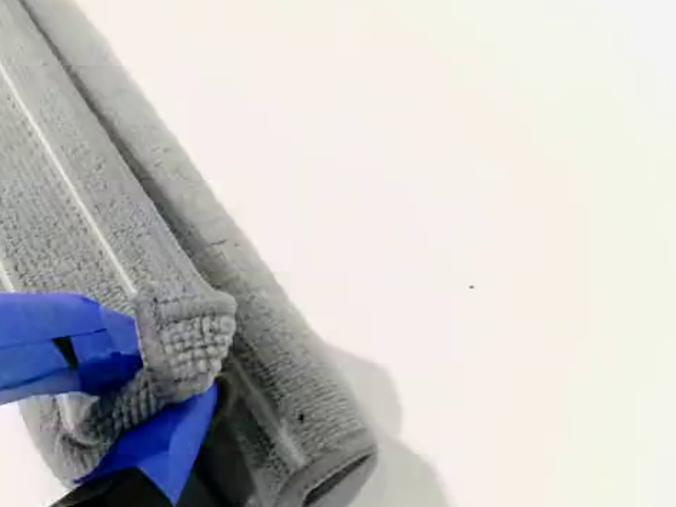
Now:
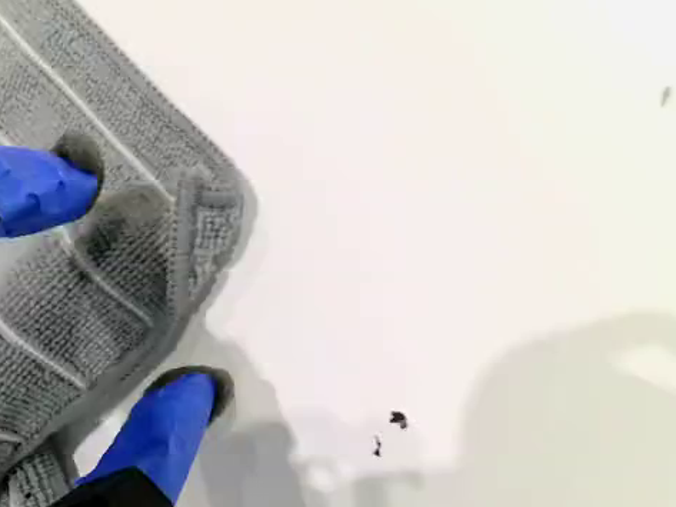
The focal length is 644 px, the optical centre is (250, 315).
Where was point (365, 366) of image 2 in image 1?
out of view
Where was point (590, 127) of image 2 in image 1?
out of view
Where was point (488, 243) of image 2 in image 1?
out of view
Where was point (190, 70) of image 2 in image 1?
out of view
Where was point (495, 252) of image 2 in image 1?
out of view
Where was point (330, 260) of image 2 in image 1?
out of view
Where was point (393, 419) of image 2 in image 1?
out of view
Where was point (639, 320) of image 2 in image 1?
out of view
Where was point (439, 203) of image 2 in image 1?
out of view
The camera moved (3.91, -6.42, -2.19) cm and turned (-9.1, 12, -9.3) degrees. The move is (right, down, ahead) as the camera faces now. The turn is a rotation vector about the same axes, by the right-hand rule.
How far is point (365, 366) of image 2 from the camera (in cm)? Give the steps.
Match in image 1: out of view, so can't triangulate
Depth ≈ 13.7 cm
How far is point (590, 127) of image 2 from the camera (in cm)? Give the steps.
Match in image 1: out of view, so can't triangulate
Depth ≈ 11.2 cm
